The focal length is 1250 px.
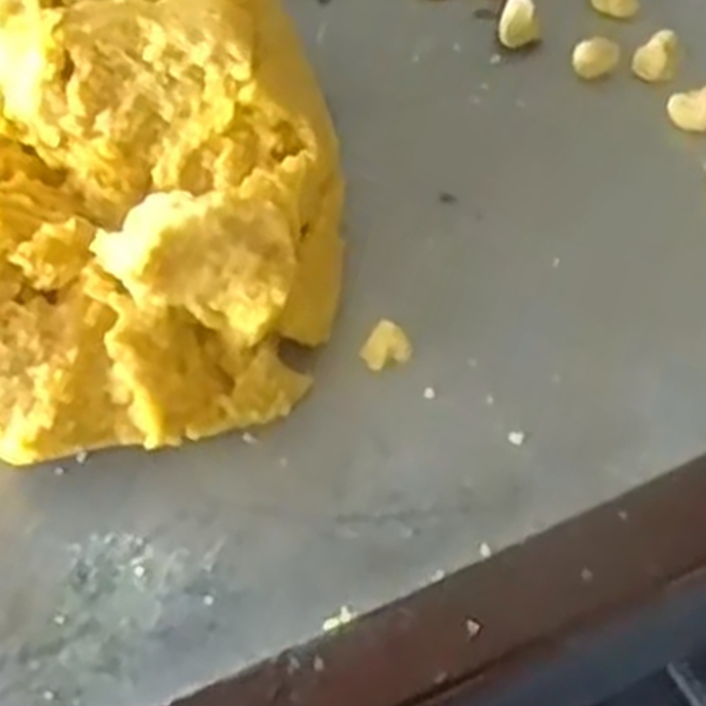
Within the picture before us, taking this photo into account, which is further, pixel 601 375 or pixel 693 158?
pixel 693 158

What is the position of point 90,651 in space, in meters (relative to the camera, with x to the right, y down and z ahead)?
(-0.097, 0.109, 0.464)

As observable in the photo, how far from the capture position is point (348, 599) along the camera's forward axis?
47.9cm

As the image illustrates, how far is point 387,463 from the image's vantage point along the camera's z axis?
512mm

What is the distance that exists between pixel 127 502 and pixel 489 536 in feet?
0.466

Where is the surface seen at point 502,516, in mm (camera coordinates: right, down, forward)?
(57, 63, 498)

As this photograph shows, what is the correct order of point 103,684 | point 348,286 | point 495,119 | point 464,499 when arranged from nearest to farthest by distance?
point 103,684 → point 464,499 → point 348,286 → point 495,119

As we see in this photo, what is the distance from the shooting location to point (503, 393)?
1.743 feet

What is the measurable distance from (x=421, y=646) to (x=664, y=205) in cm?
25.0

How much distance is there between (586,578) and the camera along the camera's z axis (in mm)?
476

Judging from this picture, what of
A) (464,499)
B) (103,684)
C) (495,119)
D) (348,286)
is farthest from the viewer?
(495,119)

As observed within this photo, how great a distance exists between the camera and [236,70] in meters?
0.504

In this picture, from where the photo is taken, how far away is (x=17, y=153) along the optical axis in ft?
1.801

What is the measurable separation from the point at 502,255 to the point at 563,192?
52 mm

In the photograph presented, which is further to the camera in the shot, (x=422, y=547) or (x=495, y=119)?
(x=495, y=119)

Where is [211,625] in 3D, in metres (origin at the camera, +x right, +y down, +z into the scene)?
(-0.053, 0.100, 0.470)

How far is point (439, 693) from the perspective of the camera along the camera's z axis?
1.494 feet

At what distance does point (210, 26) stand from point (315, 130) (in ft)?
0.227

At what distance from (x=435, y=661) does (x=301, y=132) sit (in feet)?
0.736

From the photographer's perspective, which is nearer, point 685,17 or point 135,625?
point 135,625

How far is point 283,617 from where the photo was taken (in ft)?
1.550

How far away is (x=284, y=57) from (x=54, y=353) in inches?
6.42

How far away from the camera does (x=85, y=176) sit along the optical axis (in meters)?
0.537
